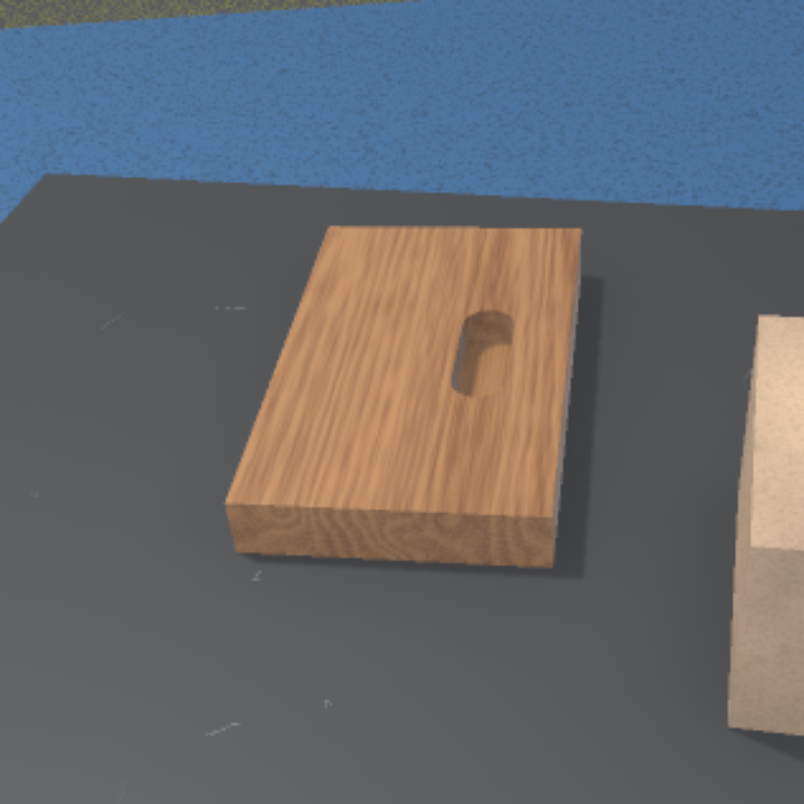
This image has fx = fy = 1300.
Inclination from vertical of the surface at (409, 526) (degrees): 0
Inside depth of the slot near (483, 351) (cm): 1.5
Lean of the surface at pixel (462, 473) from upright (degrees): 90
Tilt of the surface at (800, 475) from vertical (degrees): 90
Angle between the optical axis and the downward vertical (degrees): 52
